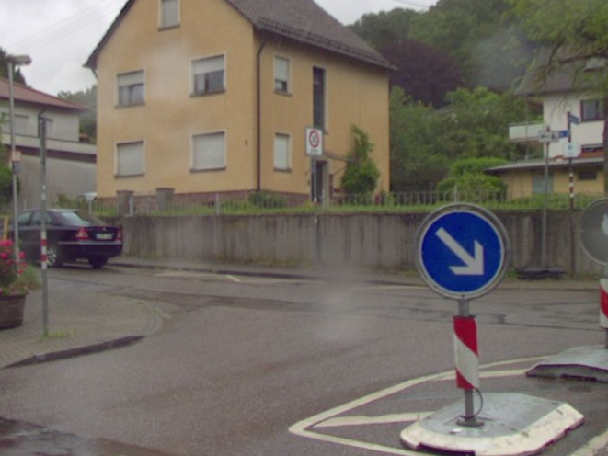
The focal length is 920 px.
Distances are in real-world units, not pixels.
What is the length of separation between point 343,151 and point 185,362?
1069 inches

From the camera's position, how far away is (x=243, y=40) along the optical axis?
32.3 metres

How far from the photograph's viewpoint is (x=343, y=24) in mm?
6885

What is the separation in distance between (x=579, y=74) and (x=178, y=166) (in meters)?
15.2

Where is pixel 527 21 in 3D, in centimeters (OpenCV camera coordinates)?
(606, -556, 2642)

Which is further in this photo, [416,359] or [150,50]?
[150,50]

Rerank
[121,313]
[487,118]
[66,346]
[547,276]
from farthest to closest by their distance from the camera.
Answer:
[487,118] → [121,313] → [66,346] → [547,276]

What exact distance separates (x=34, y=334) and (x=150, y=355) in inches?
108

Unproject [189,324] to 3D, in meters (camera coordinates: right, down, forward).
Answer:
(-1.68, 1.37, 13.25)

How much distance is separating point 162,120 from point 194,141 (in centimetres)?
172

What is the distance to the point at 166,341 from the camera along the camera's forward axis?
11822 mm

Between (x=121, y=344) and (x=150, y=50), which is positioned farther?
(x=150, y=50)

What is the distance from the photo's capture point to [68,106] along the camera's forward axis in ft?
160

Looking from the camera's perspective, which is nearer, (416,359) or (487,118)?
(416,359)

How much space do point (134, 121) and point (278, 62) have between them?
617cm

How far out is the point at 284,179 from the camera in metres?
33.6

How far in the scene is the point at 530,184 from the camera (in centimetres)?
4640

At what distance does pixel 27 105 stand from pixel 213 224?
26049 millimetres

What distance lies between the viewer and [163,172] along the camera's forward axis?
34.4 metres

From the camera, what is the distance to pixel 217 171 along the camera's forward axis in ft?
108

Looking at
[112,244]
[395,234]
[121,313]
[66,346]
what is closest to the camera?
[66,346]

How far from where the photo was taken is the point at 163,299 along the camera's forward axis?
54.4 ft

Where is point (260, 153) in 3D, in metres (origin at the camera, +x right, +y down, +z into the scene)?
(-1.58, -2.54, 32.41)
